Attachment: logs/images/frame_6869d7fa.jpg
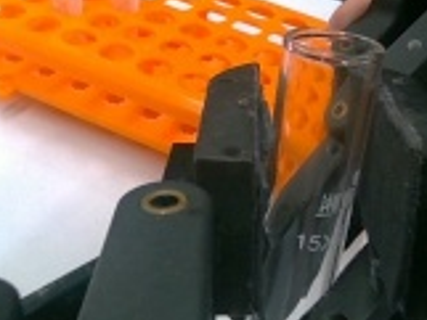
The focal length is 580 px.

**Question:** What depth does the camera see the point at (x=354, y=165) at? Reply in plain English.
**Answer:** The z-distance from the camera to the point at (x=354, y=165) is 8.8 centimeters.

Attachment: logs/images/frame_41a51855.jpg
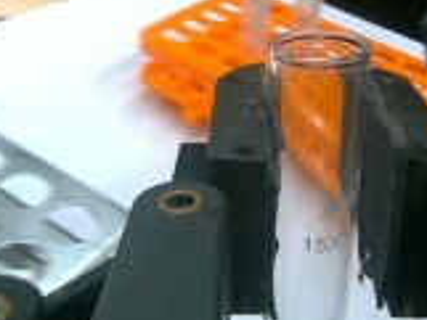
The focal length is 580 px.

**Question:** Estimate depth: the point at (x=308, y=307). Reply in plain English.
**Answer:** The point at (x=308, y=307) sits 9.7 centimeters from the camera.

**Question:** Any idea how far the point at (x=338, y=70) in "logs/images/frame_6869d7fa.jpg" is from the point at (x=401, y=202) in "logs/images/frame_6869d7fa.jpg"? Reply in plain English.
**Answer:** The vector from the point at (x=338, y=70) in "logs/images/frame_6869d7fa.jpg" to the point at (x=401, y=202) in "logs/images/frame_6869d7fa.jpg" has a length of 2.0 centimeters.

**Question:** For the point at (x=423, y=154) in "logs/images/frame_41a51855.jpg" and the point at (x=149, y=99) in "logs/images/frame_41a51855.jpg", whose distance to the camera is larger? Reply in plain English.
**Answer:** Ranking the point at (x=423, y=154) in "logs/images/frame_41a51855.jpg" and the point at (x=149, y=99) in "logs/images/frame_41a51855.jpg" by depth, the farther comes out as the point at (x=149, y=99) in "logs/images/frame_41a51855.jpg".

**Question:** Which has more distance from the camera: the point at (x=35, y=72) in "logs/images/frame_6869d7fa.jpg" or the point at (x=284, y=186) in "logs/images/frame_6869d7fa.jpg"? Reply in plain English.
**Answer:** Of the two, the point at (x=284, y=186) in "logs/images/frame_6869d7fa.jpg" and the point at (x=35, y=72) in "logs/images/frame_6869d7fa.jpg", the farther is the point at (x=35, y=72) in "logs/images/frame_6869d7fa.jpg".

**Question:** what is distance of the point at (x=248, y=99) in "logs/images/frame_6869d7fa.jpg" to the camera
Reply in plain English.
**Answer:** The point at (x=248, y=99) in "logs/images/frame_6869d7fa.jpg" has a depth from the camera of 9.5 centimeters.

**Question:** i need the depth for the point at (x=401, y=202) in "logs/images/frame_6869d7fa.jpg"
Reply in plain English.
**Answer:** Seen from the camera, the point at (x=401, y=202) in "logs/images/frame_6869d7fa.jpg" lies at a depth of 7.8 centimeters.

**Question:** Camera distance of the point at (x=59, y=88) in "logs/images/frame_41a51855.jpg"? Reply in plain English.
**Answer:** Judging by eye, the point at (x=59, y=88) in "logs/images/frame_41a51855.jpg" is 38.7 centimeters from the camera.

